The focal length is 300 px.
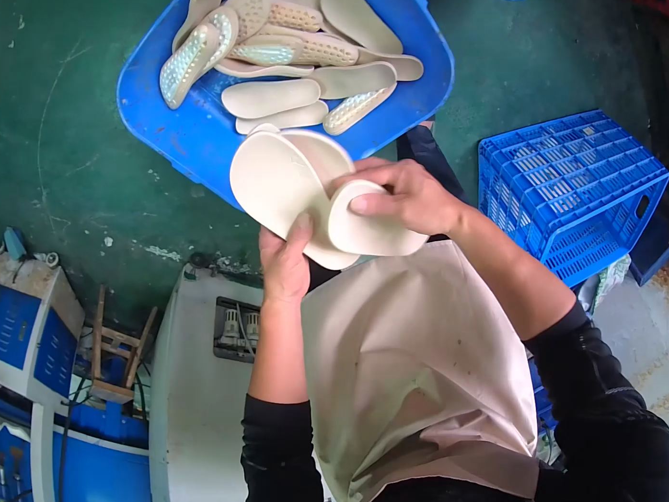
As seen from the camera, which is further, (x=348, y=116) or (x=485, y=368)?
(x=348, y=116)

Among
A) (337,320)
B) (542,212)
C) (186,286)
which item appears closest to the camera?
(337,320)

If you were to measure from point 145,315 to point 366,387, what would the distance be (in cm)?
137.9

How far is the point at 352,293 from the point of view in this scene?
52.0 centimetres

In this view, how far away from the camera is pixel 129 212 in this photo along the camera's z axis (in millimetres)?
819

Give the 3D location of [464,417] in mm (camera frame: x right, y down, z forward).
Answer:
(195, 250, 359)

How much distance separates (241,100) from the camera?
59.0 cm

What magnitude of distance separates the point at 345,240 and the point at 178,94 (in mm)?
483

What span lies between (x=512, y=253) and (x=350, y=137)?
1.543ft

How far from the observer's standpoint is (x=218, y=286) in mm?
1025

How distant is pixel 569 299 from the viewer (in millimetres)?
262

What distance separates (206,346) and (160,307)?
2.066ft

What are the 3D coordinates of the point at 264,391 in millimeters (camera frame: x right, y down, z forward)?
(-91, 184, 348)

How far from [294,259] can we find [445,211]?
0.611 feet

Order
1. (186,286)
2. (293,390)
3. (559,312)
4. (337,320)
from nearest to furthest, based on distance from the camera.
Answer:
(559,312) < (293,390) < (337,320) < (186,286)

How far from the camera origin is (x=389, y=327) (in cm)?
46.1

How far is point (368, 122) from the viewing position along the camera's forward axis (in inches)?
24.51

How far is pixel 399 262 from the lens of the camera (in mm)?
513

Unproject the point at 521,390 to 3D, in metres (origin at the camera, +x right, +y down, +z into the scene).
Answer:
(0.300, 0.225, 0.365)

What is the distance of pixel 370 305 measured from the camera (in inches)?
19.67

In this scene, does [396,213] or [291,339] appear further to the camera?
[291,339]

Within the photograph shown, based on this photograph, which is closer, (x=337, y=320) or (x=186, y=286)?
(x=337, y=320)

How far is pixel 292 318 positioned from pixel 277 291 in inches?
1.79
